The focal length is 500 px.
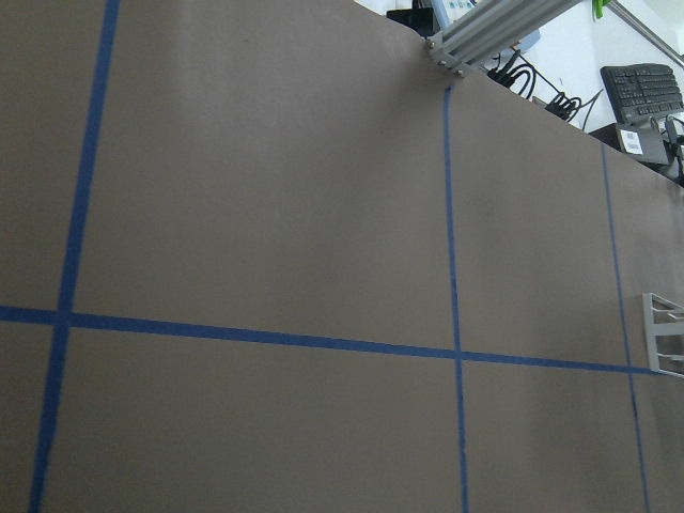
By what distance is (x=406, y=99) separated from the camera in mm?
604

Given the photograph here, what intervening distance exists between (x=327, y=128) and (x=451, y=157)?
0.620 feet

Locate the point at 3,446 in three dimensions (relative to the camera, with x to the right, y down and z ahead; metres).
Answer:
(-0.216, 0.119, 0.315)

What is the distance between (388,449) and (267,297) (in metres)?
0.193

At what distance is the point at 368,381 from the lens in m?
0.488

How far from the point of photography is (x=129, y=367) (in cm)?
36.7

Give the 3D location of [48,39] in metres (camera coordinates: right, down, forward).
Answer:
(-0.225, -0.169, 0.379)

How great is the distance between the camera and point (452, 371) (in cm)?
55.8

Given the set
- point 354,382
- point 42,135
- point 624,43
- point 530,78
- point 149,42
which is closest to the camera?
point 42,135

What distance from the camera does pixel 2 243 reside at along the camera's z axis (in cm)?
33.6

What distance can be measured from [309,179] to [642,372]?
2.173ft

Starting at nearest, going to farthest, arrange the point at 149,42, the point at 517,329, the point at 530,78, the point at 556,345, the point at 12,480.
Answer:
the point at 12,480, the point at 149,42, the point at 517,329, the point at 556,345, the point at 530,78

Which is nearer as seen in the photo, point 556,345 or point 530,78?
point 556,345

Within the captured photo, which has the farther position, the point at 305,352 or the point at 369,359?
the point at 369,359

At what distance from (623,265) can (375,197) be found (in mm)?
538

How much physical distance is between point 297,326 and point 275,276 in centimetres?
5.0

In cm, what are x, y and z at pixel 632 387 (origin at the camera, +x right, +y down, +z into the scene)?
(45.4, 20.1, 77.7)

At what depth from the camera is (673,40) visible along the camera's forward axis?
1.555m

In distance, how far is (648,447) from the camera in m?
0.767

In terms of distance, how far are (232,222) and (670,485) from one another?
0.808 meters

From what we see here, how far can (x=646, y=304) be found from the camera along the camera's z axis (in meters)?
0.855

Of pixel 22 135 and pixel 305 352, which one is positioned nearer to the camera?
pixel 22 135

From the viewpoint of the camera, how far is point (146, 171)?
1.323ft
